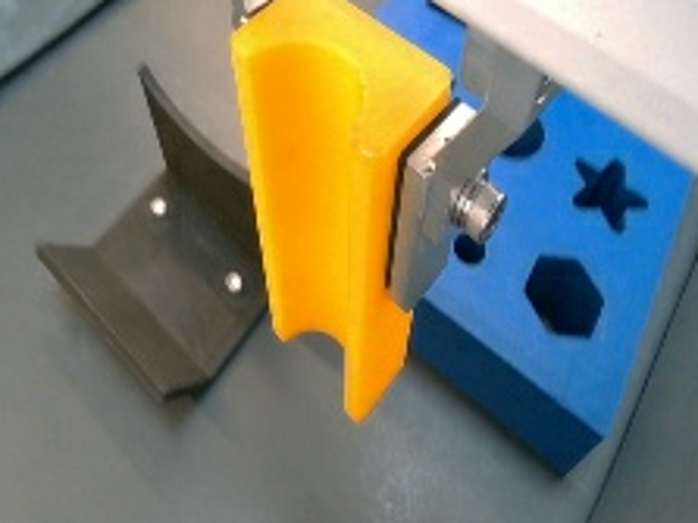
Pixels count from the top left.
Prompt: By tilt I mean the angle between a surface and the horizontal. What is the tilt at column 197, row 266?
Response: Around 0 degrees

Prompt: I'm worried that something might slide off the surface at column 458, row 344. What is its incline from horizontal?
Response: Around 90 degrees

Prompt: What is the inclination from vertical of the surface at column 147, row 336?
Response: Around 39 degrees

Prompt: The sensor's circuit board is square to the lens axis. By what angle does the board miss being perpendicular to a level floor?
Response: Around 54 degrees

